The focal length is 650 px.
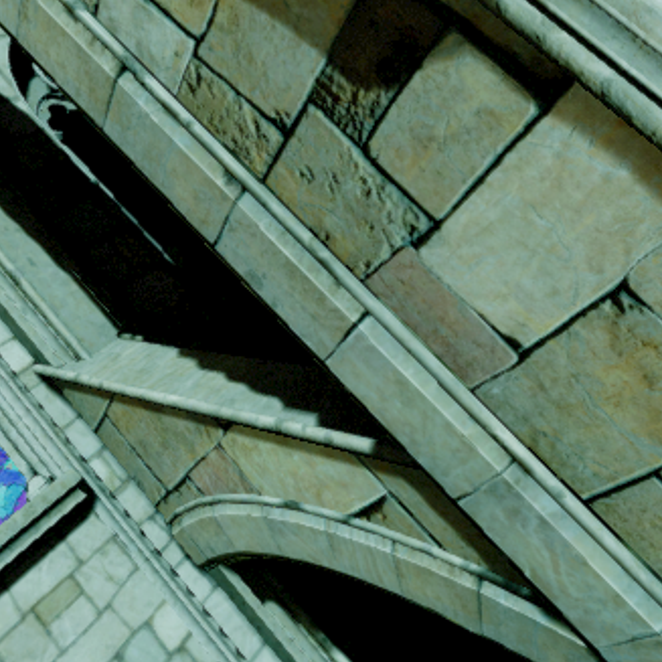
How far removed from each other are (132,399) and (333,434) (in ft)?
7.07

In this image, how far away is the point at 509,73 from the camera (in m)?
2.19

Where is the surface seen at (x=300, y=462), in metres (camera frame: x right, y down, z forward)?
(-0.21, 0.79, 4.35)

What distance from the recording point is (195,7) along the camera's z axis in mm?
2773

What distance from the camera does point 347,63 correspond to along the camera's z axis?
2.51 m

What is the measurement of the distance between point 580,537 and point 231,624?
3.83 m

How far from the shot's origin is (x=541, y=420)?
298cm

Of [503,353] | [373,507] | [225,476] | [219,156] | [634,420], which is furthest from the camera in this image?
[225,476]

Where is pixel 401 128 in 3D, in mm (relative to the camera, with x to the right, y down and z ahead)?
(286, -824, 2545)

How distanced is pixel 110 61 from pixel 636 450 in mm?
3075

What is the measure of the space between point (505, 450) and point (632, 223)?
48.6 inches

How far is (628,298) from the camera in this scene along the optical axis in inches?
96.0

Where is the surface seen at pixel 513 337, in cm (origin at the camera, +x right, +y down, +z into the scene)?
(75, 0, 282)

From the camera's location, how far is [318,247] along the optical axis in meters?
3.10

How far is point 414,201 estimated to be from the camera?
8.89 feet

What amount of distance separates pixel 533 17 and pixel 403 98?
607mm

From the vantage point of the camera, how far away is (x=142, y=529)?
6.03 m

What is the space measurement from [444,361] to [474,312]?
343 mm

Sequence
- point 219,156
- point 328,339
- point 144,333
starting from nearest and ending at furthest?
point 219,156 → point 328,339 → point 144,333

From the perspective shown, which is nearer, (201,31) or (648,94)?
(648,94)

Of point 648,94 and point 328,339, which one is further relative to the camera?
point 328,339

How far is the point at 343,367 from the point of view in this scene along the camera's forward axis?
11.2ft

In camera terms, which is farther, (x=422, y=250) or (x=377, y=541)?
(x=377, y=541)
